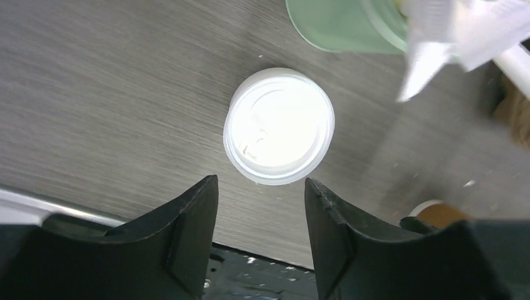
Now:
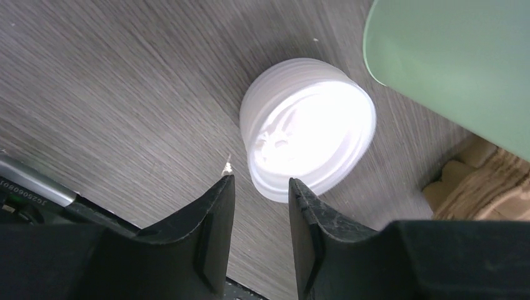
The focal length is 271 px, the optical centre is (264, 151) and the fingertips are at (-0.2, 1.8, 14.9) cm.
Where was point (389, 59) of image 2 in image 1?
[317, 35]
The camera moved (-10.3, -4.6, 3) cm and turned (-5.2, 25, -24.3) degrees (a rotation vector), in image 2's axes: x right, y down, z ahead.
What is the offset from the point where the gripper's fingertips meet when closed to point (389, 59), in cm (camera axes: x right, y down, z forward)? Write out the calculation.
Same point in image 1: (317, 35)
Lens distortion: small
Corrected for the turn = (317, 35) rotated by (5.2, -25, 24.3) degrees = (250, 17)
Shift in x = 250 − 389 = -139 px
Pixels from centre = 250 − 264 = -14 px
Depth = (focal length × move right − pixels from centre × move ahead) / shift = (271 × (-10.3) − (-14) × 3) / (-139) = (-2791.3 − (-42)) / (-139) = -2749.3 / (-139) = 19.8 cm
Right of the camera = (x − centre x) × depth / focal length = (389 − 264) × 19.8 / 271 = 9.1 cm
Down from the camera = (y − centre y) × depth / focal length = (59 − 151) × 19.8 / 271 = -6.7 cm
Offset = (right, down, depth) − fingertips = (9.1, -6.7, 19.8) − (-0.2, 1.8, 14.9) = (9.3, -8.5, 4.9) cm
Between the fingers? no
